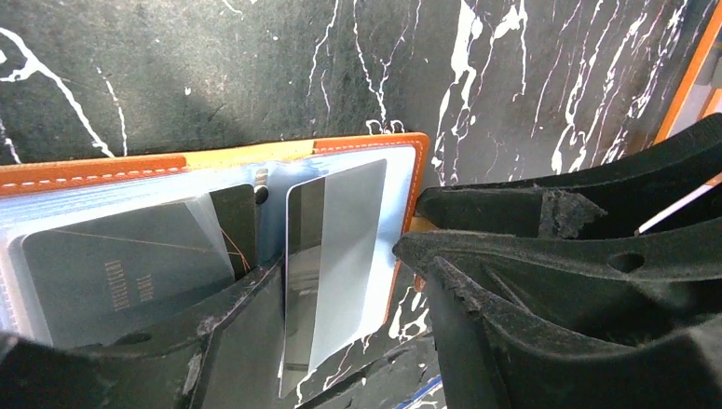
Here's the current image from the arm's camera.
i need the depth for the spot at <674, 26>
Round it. 13 inches
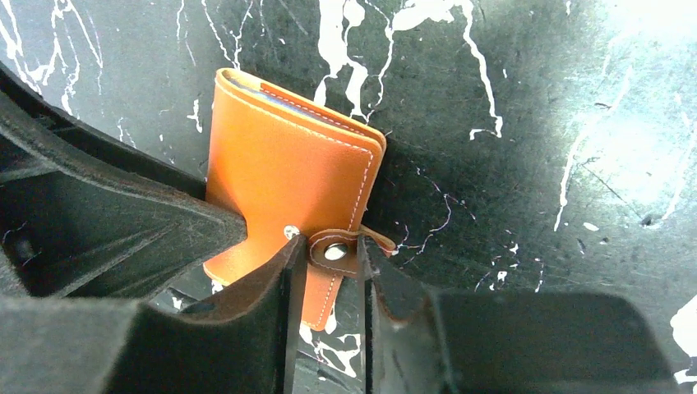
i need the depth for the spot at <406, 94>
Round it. 5 inches
